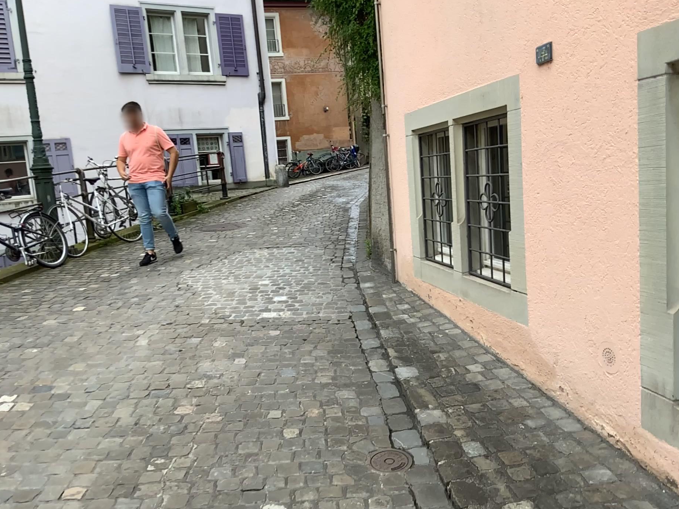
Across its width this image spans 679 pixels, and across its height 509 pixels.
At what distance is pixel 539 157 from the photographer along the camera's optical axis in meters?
2.59

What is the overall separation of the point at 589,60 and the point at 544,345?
1256 millimetres

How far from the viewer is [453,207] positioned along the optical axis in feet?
11.9

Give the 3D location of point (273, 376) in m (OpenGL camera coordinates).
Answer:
(-0.37, -0.68, -3.28)

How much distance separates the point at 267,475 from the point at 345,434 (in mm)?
440

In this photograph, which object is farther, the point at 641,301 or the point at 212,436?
the point at 212,436

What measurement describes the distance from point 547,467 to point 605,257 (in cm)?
83

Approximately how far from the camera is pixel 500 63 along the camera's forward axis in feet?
9.27

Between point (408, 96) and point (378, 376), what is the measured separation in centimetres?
197

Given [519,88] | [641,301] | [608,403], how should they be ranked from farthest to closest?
[519,88] > [608,403] > [641,301]

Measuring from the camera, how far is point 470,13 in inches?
121

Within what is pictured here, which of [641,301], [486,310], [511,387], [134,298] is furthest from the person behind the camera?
[134,298]

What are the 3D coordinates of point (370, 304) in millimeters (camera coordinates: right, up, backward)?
(227, -368, -4347)

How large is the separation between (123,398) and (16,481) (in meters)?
0.75

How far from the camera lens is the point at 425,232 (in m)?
4.24

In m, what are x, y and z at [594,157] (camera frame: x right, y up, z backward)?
(0.97, 0.37, -2.24)

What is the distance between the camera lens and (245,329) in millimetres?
4026

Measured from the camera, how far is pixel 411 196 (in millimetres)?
4329

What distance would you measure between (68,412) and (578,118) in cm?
273

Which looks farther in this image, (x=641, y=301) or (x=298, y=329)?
(x=298, y=329)

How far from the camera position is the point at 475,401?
2795 millimetres

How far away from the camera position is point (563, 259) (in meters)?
2.51

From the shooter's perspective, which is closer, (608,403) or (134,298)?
(608,403)
